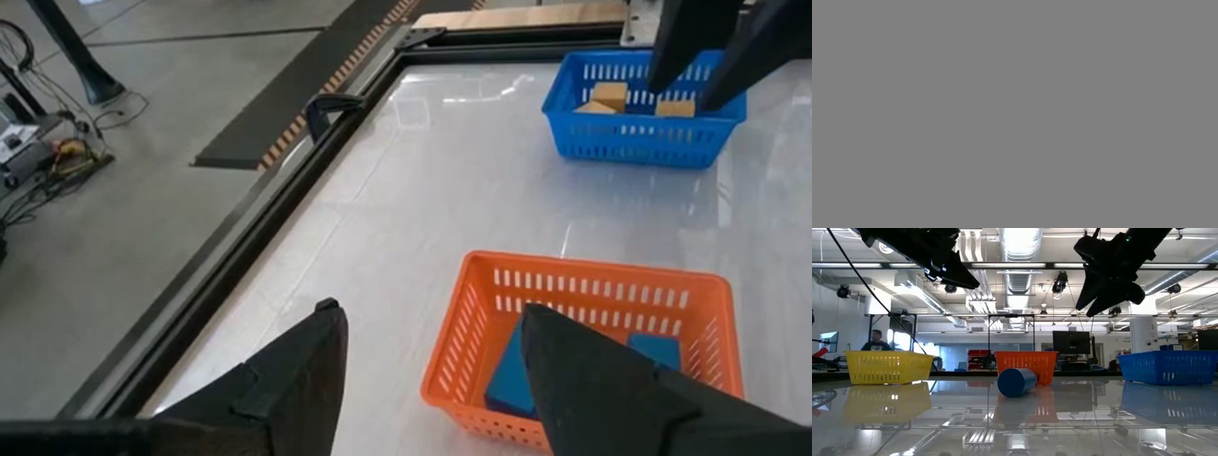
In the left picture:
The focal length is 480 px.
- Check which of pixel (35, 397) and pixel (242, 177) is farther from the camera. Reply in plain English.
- Looking at pixel (35, 397) and pixel (242, 177), the one further back is pixel (242, 177).
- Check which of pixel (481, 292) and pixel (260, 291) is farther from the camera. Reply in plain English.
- Looking at pixel (481, 292) and pixel (260, 291), the one further back is pixel (260, 291).
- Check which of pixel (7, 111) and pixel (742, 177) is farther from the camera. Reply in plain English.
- Looking at pixel (7, 111) and pixel (742, 177), the one further back is pixel (7, 111).
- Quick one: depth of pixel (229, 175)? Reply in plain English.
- By my estimate, pixel (229, 175) is 2.21 metres from the camera.
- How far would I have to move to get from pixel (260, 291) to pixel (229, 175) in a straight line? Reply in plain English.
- The segment joining pixel (260, 291) and pixel (229, 175) has a length of 1.93 metres.
